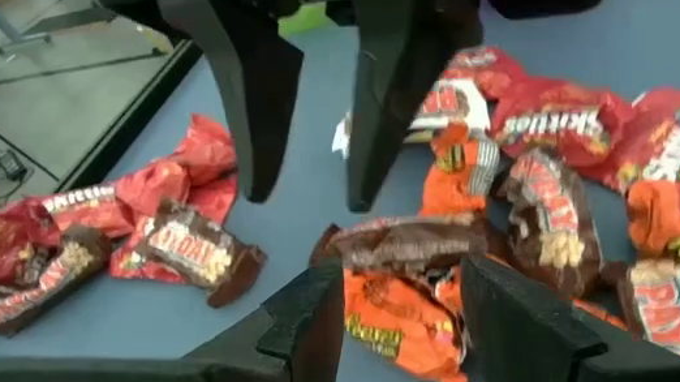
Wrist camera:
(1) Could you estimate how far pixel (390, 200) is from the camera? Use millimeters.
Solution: ~250 mm
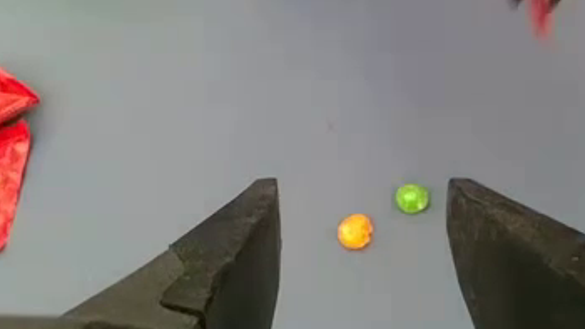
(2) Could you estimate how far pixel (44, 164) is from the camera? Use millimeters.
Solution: ~324 mm
